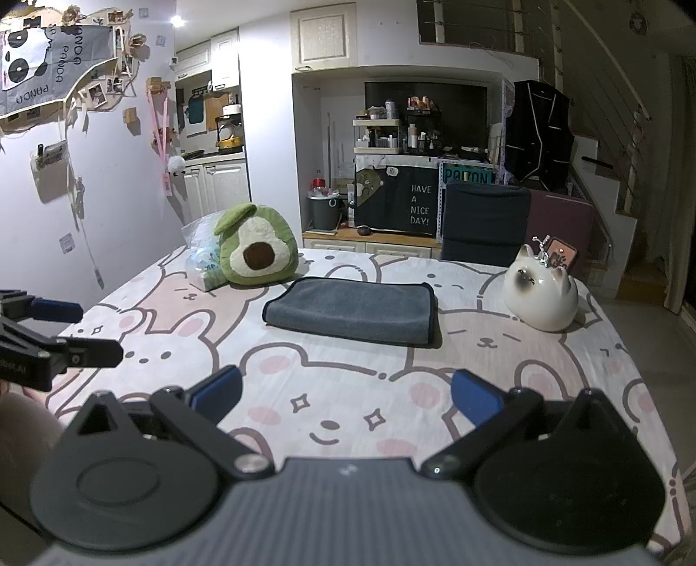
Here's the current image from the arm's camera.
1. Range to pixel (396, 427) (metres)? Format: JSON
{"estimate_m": 0.378}
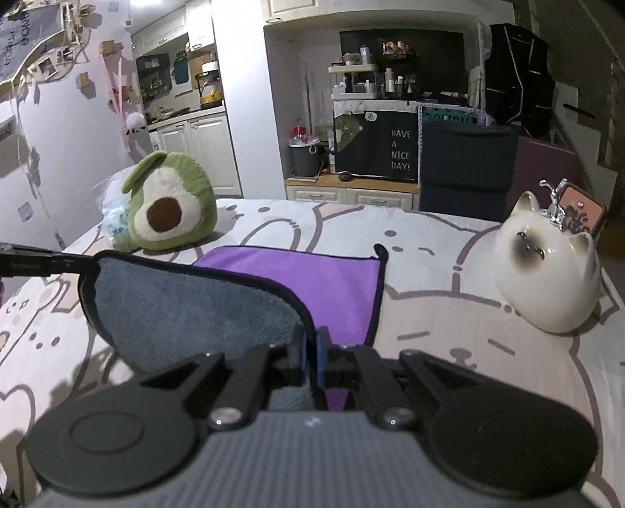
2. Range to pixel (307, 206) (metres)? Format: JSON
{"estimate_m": 0.570}
